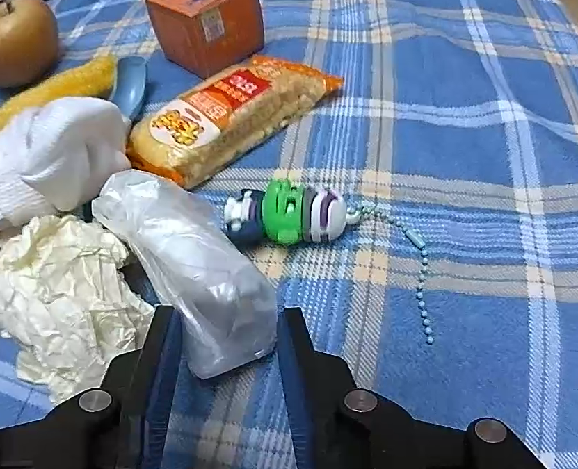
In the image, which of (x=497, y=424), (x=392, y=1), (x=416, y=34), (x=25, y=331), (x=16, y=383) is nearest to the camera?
(x=497, y=424)

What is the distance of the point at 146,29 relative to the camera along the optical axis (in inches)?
10.62

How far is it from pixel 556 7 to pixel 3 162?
0.353m

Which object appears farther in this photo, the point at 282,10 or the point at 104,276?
the point at 282,10

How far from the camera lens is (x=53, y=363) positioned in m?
0.110

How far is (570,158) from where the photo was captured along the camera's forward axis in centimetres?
16.5

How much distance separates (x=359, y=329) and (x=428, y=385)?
30 mm

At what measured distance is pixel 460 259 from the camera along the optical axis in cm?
15.0

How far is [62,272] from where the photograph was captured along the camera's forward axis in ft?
0.380

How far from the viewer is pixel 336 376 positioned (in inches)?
3.58

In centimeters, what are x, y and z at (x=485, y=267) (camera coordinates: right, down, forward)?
(7.3, 1.3, 14.7)

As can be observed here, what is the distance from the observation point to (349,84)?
8.18 inches

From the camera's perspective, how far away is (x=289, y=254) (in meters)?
0.159

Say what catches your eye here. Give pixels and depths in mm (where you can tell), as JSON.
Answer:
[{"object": "toy keychain", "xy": [286, 210], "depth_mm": 149}, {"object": "orange carton", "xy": [208, 18], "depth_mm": 195}, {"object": "crumpled cream paper wad", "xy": [61, 297], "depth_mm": 112}, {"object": "noodle packet", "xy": [234, 112], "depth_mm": 175}, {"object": "clear crumpled plastic bag", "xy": [193, 268]}]

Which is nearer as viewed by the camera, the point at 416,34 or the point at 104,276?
the point at 104,276

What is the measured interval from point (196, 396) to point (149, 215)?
0.200ft

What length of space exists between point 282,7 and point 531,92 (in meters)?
0.164

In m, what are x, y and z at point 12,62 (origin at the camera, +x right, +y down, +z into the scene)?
(-0.183, -0.115, 0.229)
